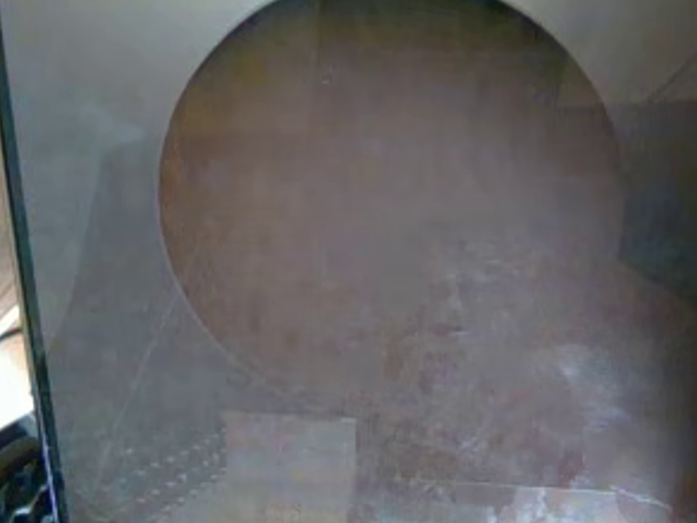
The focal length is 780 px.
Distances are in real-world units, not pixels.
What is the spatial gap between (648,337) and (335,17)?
0.05 m

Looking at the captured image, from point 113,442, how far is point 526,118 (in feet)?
0.19

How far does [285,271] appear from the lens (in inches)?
3.24

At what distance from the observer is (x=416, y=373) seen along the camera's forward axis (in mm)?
86

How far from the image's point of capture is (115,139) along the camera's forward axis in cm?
7.8

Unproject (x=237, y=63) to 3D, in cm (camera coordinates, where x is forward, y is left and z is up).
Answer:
(7.4, 1.1, 1.9)

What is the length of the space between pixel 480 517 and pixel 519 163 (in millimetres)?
43

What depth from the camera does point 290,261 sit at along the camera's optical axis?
0.268 ft

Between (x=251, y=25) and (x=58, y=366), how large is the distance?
43 millimetres

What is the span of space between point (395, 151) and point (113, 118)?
1.10 inches

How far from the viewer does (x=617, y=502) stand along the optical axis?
3.55 inches

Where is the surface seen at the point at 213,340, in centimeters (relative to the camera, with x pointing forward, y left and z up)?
(8.5, 1.4, -0.8)

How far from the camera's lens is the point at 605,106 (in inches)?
2.91

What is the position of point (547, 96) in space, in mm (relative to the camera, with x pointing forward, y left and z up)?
(74, -19, 16)

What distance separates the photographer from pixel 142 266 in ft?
0.27

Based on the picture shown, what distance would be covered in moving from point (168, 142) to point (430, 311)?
3.2cm

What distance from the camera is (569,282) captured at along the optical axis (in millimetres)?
81

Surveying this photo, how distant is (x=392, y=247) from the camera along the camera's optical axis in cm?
8.1
